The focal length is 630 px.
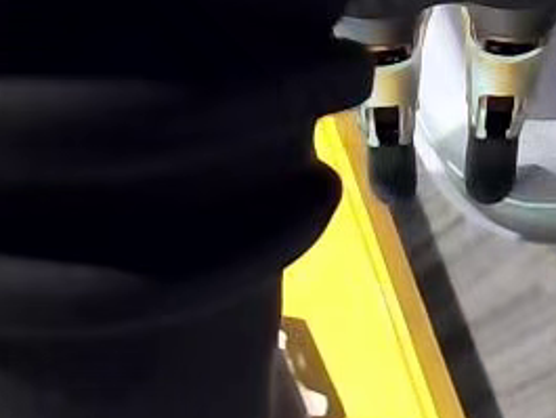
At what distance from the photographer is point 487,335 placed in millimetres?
683

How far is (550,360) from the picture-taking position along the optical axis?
0.620 m

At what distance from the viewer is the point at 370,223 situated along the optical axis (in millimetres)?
632

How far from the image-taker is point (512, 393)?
2.101 ft

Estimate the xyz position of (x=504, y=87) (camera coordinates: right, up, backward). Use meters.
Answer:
(0.050, 0.027, -0.141)

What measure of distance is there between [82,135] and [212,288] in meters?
0.016

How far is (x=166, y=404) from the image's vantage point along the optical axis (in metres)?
0.062

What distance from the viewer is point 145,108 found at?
50 millimetres

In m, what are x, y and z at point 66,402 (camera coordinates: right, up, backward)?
(-0.019, -0.018, -0.060)

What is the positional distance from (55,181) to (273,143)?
1.7 centimetres

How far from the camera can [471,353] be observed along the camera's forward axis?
692 millimetres

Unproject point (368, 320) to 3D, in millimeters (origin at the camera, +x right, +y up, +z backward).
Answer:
(78, -94, -541)

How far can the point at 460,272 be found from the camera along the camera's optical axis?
0.733 metres

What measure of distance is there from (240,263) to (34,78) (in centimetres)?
2.0

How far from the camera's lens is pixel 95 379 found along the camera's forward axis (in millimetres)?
60
